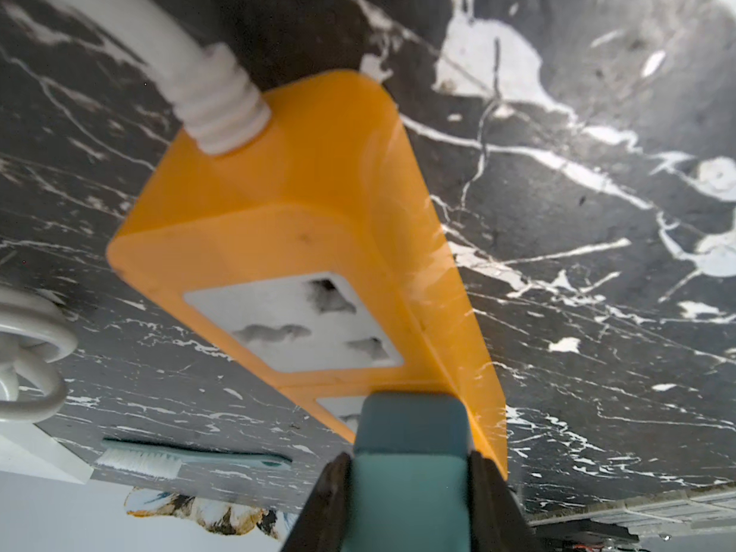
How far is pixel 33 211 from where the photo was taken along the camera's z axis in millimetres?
120

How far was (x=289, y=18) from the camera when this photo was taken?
65mm

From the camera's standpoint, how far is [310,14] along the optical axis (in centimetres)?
6.4

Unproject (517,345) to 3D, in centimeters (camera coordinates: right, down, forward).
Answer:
(5.3, 2.2, 13.6)

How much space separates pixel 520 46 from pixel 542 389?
5.34 inches

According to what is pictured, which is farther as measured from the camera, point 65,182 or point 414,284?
point 65,182

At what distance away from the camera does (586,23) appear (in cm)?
5.6

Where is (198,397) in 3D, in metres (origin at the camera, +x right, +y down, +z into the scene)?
(-0.090, 0.061, 0.232)

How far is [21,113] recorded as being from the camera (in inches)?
3.63

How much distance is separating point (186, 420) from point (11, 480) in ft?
1.74

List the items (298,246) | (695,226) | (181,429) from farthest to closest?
(181,429), (695,226), (298,246)

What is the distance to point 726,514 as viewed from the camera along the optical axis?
0.29m

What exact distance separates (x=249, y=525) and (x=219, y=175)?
730mm

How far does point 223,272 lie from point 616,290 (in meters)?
0.10

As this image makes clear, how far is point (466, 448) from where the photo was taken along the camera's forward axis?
0.278ft

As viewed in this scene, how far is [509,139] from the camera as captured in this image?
0.243ft

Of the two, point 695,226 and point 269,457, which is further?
point 269,457

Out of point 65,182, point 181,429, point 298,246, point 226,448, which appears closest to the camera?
point 298,246

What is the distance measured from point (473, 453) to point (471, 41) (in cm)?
7.6

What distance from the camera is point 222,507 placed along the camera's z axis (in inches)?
26.37

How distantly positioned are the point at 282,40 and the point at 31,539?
2.519 feet

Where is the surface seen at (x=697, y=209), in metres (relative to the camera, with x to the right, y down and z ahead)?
(0.071, -0.013, 0.078)
